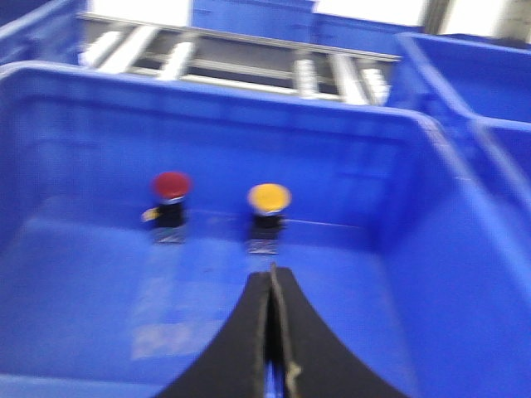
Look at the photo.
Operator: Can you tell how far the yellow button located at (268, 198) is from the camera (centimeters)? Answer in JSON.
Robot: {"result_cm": 40.6}
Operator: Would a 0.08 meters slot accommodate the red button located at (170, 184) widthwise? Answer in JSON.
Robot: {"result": true}
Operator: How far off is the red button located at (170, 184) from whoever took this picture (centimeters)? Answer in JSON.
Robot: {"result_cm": 40.8}
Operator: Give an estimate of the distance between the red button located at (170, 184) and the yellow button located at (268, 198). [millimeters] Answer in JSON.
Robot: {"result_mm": 99}
